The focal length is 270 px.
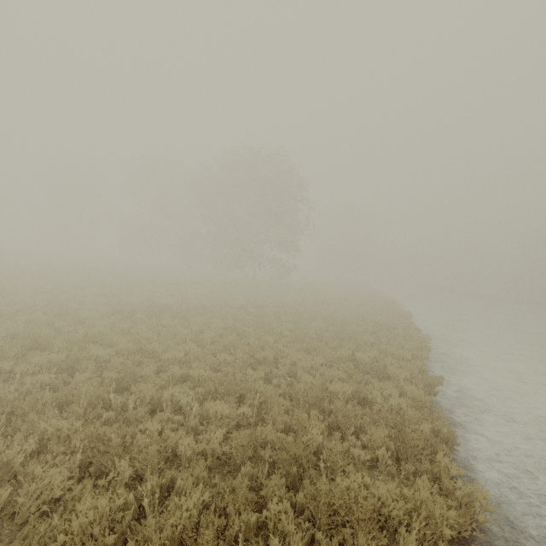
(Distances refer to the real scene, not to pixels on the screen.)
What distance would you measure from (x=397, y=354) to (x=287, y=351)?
4557mm

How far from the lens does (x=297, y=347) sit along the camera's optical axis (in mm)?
10758

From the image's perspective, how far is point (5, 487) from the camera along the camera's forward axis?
3604 millimetres

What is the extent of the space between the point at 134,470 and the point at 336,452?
3414 mm

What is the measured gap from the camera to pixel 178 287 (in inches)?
878

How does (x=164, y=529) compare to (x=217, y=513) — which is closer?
(x=164, y=529)

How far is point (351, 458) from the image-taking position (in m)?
5.43

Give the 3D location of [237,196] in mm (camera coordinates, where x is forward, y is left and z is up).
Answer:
(33031, 4284, 9238)

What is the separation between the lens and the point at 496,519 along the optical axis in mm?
4492

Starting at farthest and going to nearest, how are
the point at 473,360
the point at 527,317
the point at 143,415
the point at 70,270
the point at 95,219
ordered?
1. the point at 95,219
2. the point at 527,317
3. the point at 70,270
4. the point at 473,360
5. the point at 143,415

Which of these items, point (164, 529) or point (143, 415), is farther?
point (143, 415)

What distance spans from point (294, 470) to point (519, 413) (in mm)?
8704

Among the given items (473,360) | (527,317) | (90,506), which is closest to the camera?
(90,506)

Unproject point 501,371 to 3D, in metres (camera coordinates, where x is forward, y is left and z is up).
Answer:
(12.92, -10.80, -4.66)

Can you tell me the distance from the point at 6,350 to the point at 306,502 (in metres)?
8.23

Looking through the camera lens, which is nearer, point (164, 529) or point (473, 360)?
point (164, 529)

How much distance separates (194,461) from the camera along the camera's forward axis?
4484 millimetres

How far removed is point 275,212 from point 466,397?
72.9 ft
